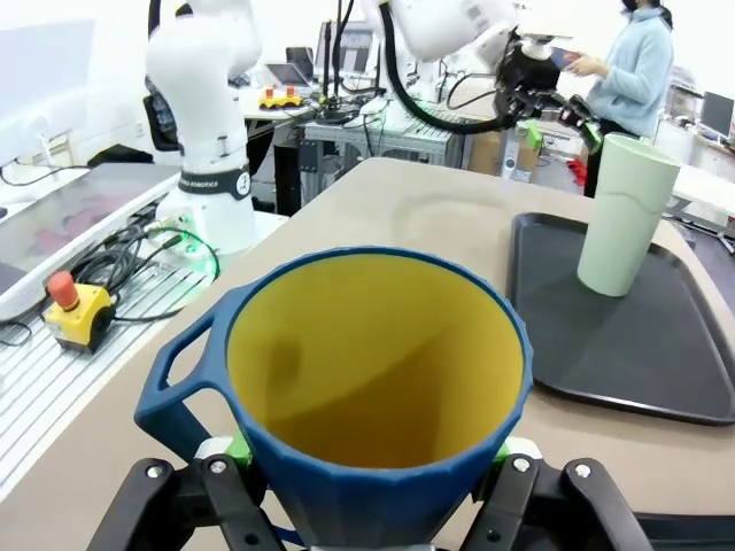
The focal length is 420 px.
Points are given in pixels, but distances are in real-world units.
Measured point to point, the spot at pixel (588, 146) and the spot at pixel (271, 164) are 2356 millimeters apart.
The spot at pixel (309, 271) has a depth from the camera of 122 millimeters.
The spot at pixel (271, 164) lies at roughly 2563 millimeters from the camera.
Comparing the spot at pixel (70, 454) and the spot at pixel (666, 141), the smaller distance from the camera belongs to the spot at pixel (70, 454).
